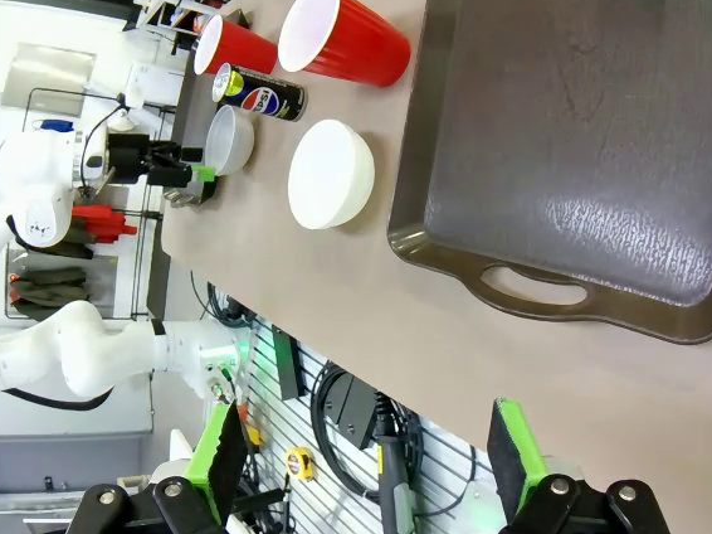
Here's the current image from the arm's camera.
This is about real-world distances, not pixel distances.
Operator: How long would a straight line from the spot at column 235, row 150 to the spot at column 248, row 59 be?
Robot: roughly 0.140 metres
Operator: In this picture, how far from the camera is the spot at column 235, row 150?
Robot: roughly 0.653 metres
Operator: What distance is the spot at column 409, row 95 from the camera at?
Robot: roughly 0.429 metres
